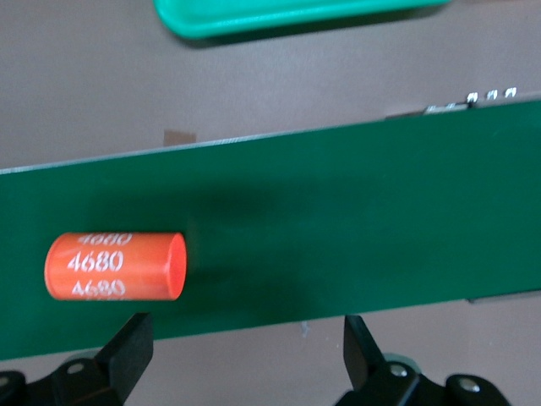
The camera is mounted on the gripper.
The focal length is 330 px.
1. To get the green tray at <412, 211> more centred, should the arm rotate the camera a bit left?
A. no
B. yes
A
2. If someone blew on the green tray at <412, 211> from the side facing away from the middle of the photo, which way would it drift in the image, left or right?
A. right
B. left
B
